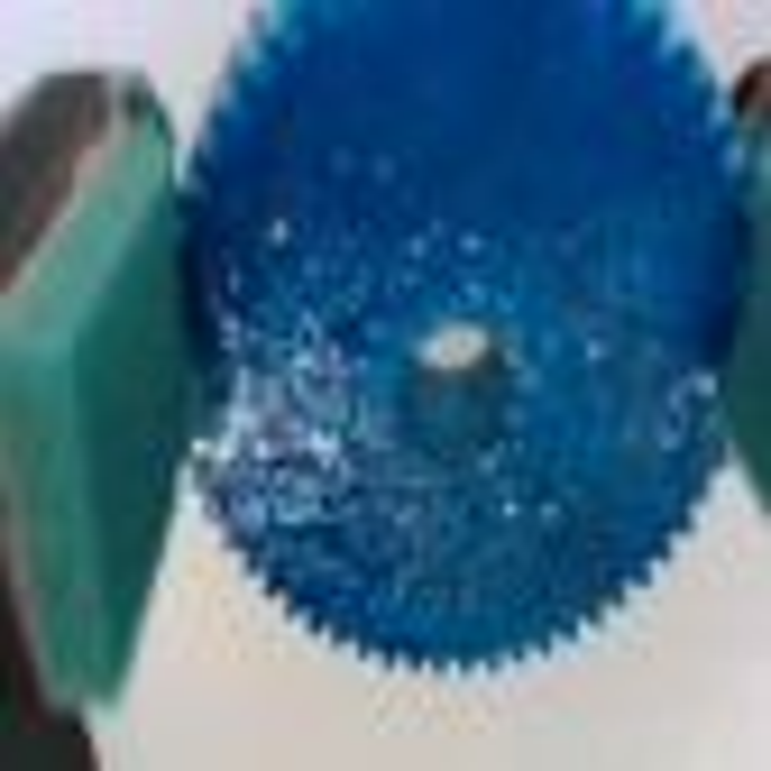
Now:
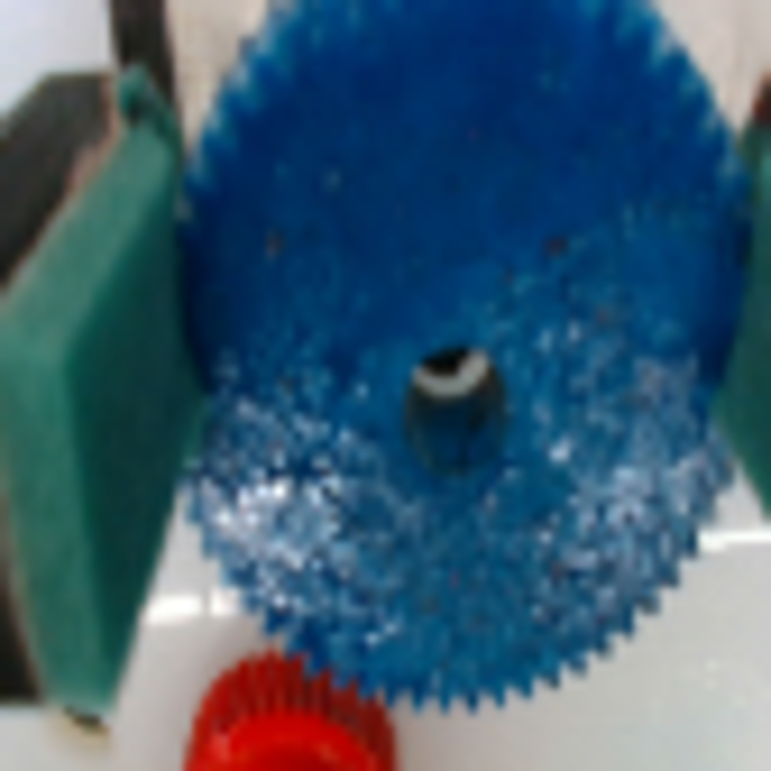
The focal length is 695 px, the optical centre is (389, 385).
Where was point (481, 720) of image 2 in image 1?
out of view
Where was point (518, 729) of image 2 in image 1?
out of view
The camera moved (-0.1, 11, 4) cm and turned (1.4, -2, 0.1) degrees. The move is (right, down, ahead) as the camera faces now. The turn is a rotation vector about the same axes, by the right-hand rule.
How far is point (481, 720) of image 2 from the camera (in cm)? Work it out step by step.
In image 1: out of view, so can't triangulate
Estimated depth ≈ 44.3 cm
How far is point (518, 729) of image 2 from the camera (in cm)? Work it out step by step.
In image 1: out of view, so can't triangulate
Estimated depth ≈ 44.8 cm
